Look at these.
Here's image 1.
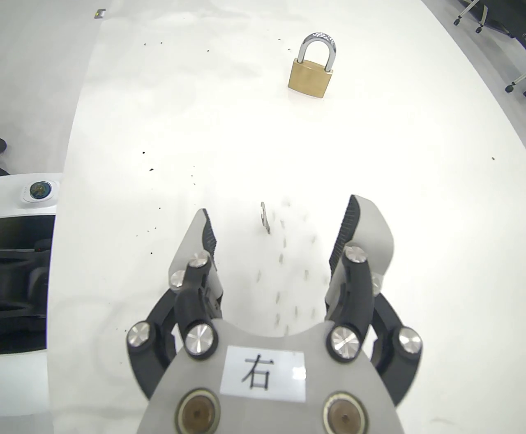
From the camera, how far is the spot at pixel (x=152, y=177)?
~0.182 m

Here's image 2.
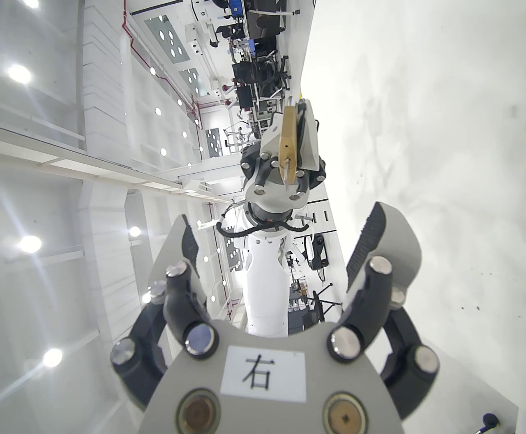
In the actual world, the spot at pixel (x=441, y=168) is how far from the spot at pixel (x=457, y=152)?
~0.021 m

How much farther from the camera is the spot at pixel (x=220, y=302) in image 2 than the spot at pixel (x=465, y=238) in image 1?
6.005 m

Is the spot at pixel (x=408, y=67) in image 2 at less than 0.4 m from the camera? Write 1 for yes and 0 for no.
1

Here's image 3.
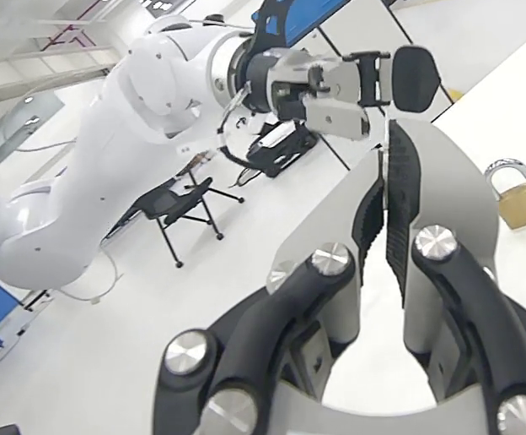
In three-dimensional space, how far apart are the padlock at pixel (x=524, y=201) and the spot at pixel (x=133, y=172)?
~0.379 m

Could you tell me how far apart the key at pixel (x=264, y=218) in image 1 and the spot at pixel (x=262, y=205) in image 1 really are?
~0.012 m

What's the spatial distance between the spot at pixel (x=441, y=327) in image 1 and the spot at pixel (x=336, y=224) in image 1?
~0.123 m

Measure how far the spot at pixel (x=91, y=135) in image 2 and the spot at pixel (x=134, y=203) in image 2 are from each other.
~1.375 m

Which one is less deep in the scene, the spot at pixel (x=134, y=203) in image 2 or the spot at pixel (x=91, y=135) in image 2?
the spot at pixel (x=91, y=135) in image 2

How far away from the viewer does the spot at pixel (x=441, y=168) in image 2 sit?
~0.176 m

